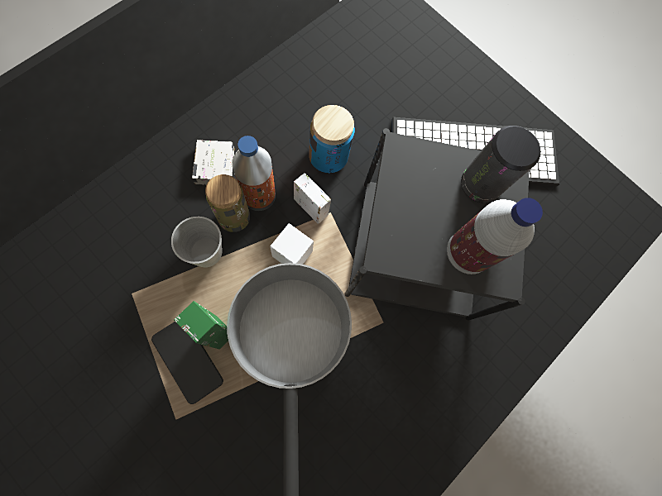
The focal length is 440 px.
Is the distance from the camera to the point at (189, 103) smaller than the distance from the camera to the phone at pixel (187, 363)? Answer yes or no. No.
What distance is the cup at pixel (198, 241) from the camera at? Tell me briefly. Maybe 0.839 meters.
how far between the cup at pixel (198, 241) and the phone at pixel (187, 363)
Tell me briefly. 0.226 meters or so.
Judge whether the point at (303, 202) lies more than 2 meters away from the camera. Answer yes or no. No.
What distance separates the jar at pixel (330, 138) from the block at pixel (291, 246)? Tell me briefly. That's roughly 0.206 meters.
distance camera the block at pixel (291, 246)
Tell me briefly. Roughly 0.777 meters.
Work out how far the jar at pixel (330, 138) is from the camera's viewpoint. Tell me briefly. It's roughly 0.781 meters from the lens.
